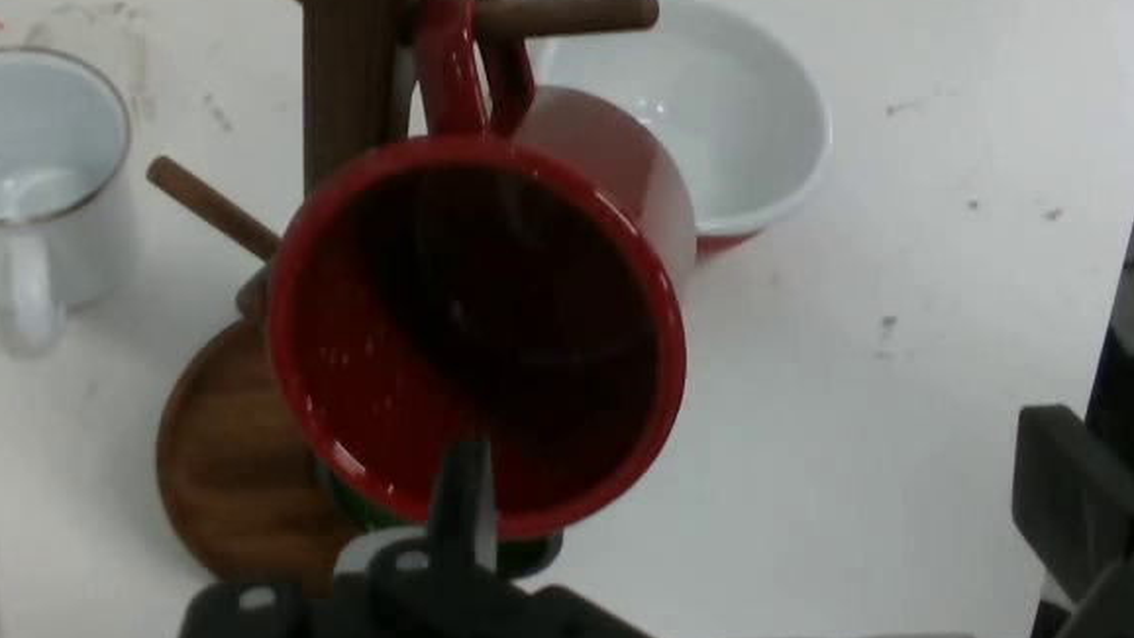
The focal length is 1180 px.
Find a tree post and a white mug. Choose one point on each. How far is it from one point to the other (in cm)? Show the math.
Tree post: pixel (358, 24), depth ≈ 26.9 cm
White mug: pixel (26, 171), depth ≈ 53.3 cm
Difference across the image ≈ 19.1 cm
Depth difference = 53.3 - 26.9 = 26.4 cm
Total distance = √(difference across the image² + depth difference²) = √(19.1² + 26.4²) = 32.6 cm
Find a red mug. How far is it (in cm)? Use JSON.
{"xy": [483, 348], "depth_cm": 36.1}
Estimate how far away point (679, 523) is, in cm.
52.9
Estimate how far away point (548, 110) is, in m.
0.29
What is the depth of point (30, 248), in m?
0.45
